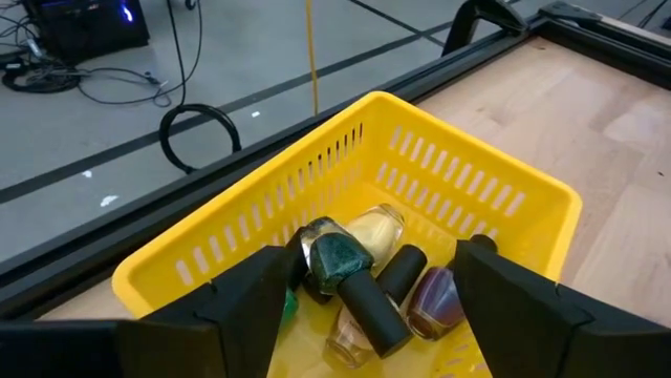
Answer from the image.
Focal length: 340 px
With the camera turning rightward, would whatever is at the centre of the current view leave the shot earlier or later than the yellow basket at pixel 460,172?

earlier

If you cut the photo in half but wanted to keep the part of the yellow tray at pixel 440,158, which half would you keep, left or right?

right

